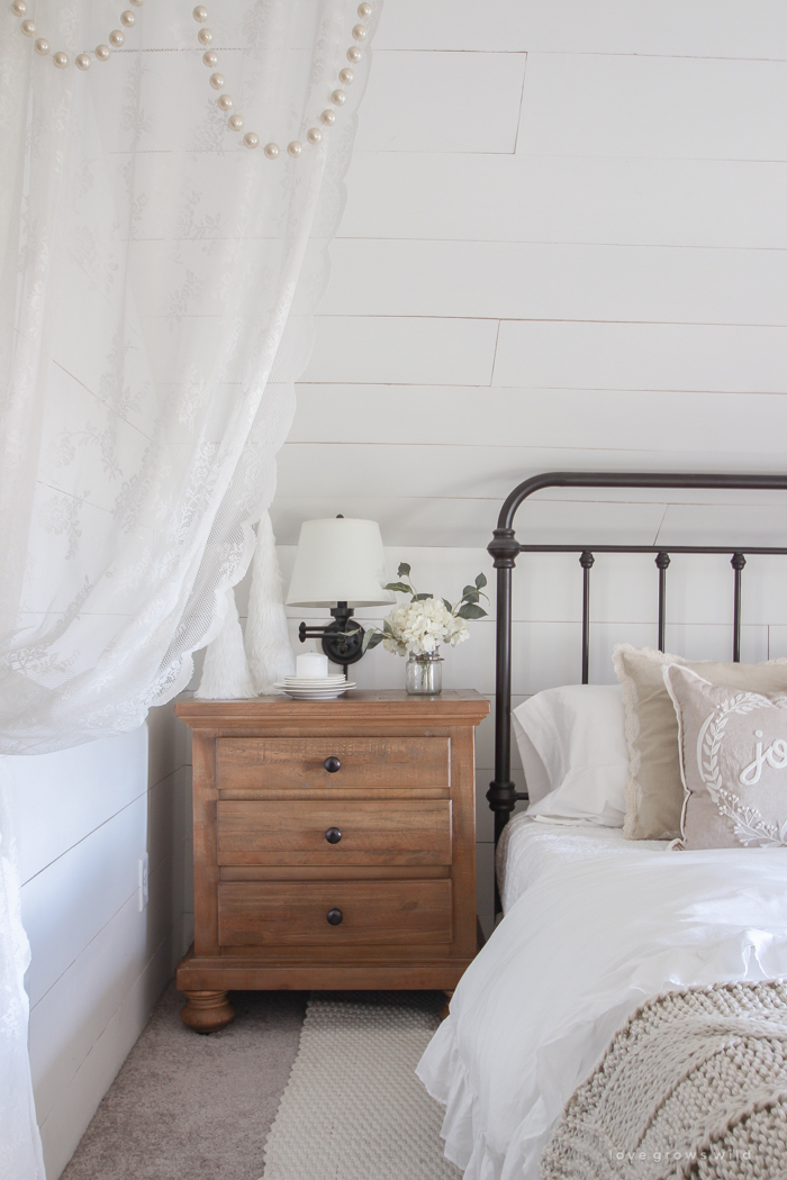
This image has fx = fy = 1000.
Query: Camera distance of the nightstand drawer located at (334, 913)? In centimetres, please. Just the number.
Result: 208.1
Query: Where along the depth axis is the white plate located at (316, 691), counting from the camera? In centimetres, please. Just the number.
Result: 217.3
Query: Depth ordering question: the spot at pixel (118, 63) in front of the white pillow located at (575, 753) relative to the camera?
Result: yes
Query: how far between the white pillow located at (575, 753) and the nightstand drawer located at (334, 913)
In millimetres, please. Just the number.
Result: 613
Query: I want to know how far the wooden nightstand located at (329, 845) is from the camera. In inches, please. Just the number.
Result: 82.5
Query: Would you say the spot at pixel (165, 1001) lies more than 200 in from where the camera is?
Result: no
